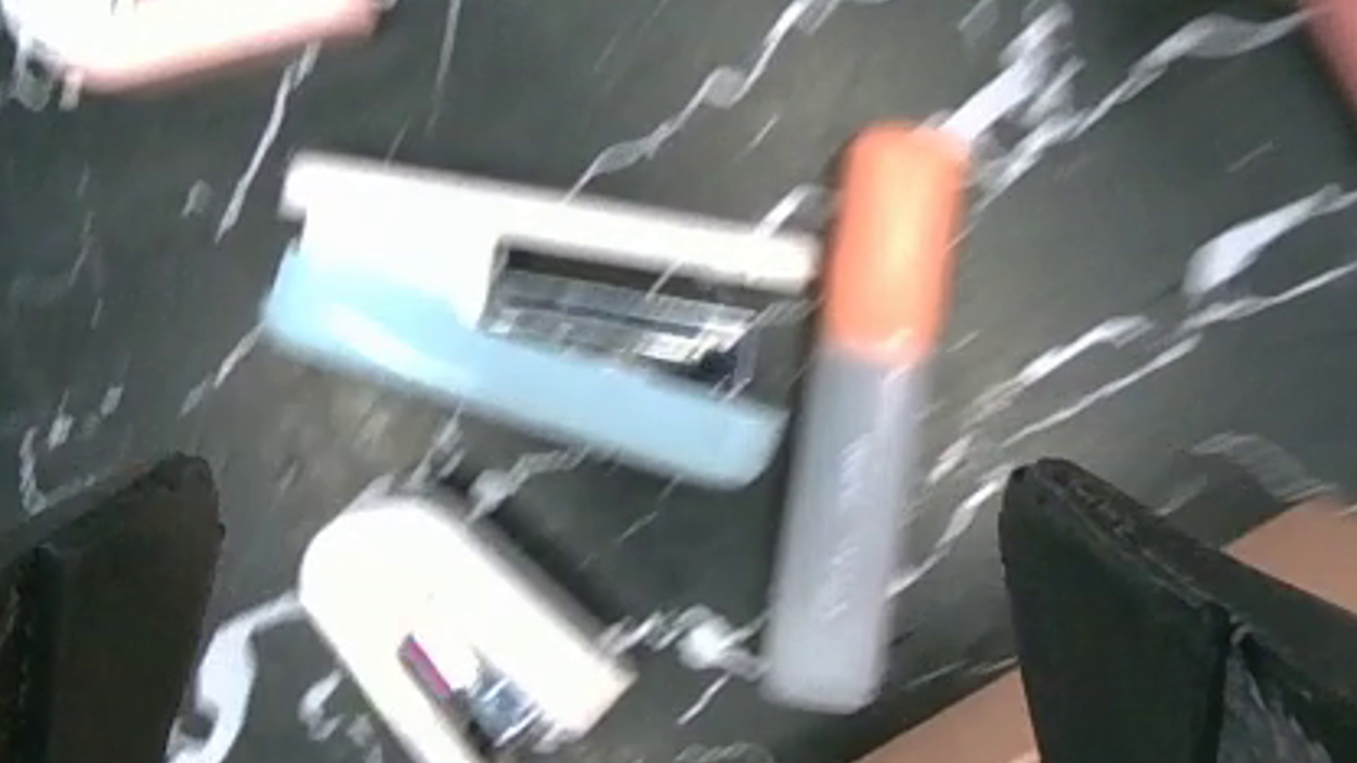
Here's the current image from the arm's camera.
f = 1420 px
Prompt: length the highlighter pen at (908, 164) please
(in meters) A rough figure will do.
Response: 0.12 meters

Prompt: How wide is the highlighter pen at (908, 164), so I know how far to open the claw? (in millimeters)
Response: 23 millimeters

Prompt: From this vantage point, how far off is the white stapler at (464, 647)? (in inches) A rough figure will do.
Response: 11 inches

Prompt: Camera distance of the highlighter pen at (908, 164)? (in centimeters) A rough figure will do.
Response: 28 centimeters

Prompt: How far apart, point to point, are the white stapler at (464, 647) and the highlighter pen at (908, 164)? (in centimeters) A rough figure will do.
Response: 13 centimeters

